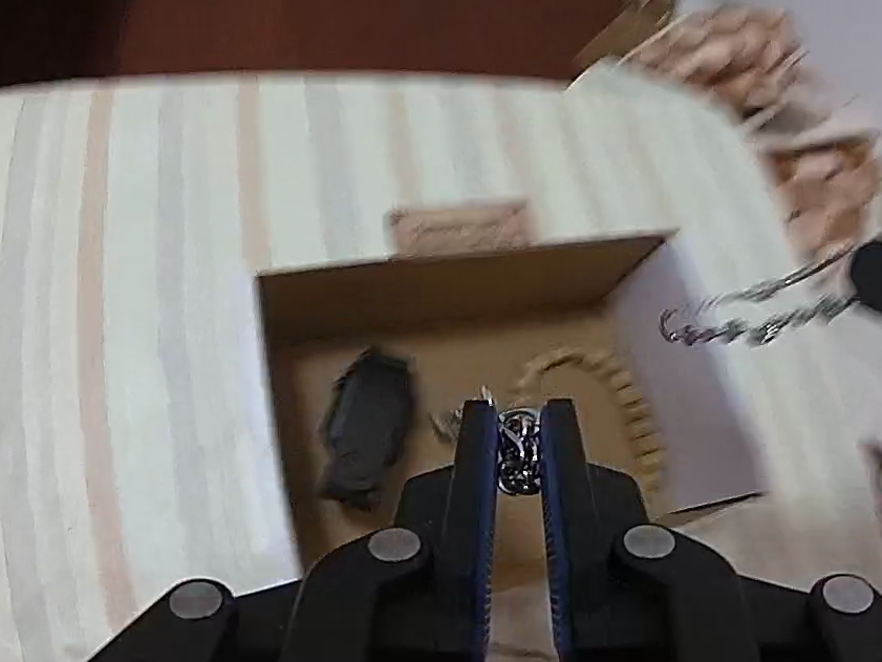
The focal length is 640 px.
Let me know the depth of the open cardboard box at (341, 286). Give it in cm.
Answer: approximately 23.5 cm
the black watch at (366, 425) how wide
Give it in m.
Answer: approximately 0.031 m
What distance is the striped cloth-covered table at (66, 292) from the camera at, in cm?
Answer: approximately 24.5 cm
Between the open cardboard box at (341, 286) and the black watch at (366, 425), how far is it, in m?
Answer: approximately 0.053 m
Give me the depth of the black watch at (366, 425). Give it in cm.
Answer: approximately 21.5 cm
